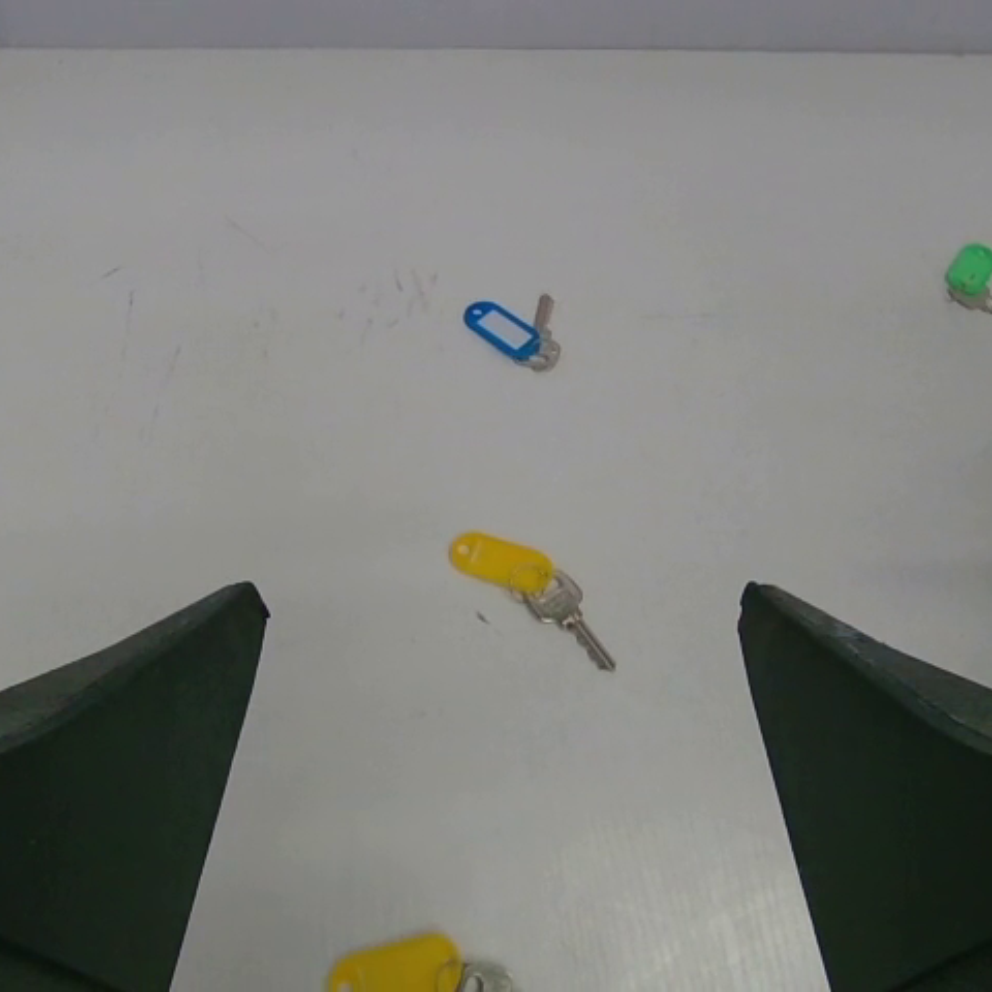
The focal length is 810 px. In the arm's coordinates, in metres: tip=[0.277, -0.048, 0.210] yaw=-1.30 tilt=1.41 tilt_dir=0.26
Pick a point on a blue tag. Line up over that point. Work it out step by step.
Blue tag: pixel (490, 321)
Going straight down, the gripper lands at: (476, 804)
Error right in the picture ≈ 0.003 m
Error up in the picture ≈ 0.249 m
Picture right, in the arm's axes = (cos(yaw), sin(yaw)) = (cos(-1.30), sin(-1.30)) = (0.267, -0.964)
Picture up, in the arm's axes = (-sin(yaw), cos(yaw)) = (0.964, 0.267)
Move = error right × picture right + error up × picture up = 0.003 × (0.267, -0.964) + 0.249 × (0.964, 0.267) = (0.241, 0.064) m
Goal = tip + move = (0.277, -0.048) + (0.241, 0.064) = (0.518, 0.016) m
Length of the move = √(0.241² + 0.064²) = 0.249 m
Lined up to begin with (within 0.02 m)? 0.249 ≥ 0.02, so no
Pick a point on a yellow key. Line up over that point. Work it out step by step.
Yellow key: pixel (513, 567)
Going straight down, the gripper lands at: (476, 804)
Error right in the picture ≈ 0.015 m
Error up in the picture ≈ 0.102 m
Picture right, in the arm's axes = (cos(yaw), sin(yaw)) = (cos(-1.30), sin(-1.30)) = (0.267, -0.964)
Picture up, in the arm's axes = (-sin(yaw), cos(yaw)) = (0.964, 0.267)
Move = error right × picture right + error up × picture up = 0.015 × (0.267, -0.964) + 0.102 × (0.964, 0.267) = (0.102, 0.013) m
Goal = tip + move = (0.277, -0.048) + (0.102, 0.013) = (0.379, -0.035) m
Length of the move = √(0.102² + 0.013²) = 0.103 m
Lined up to begin with (within 0.02 m)? 0.103 ≥ 0.02, so no
